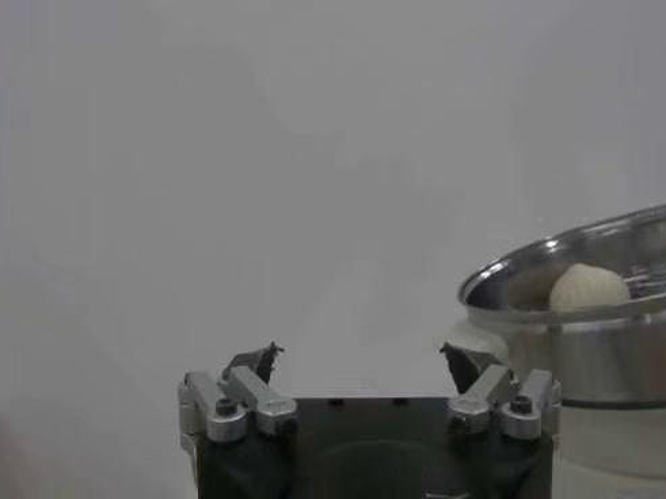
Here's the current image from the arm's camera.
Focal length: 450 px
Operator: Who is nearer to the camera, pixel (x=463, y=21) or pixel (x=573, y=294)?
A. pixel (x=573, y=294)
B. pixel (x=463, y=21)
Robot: A.
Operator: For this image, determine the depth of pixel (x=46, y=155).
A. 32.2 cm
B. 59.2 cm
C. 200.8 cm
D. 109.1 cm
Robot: B.
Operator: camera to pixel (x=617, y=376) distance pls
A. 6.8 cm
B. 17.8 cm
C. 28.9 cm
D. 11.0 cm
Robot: C.
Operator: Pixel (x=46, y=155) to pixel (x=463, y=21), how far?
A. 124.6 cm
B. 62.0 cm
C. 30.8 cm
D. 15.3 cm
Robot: B.
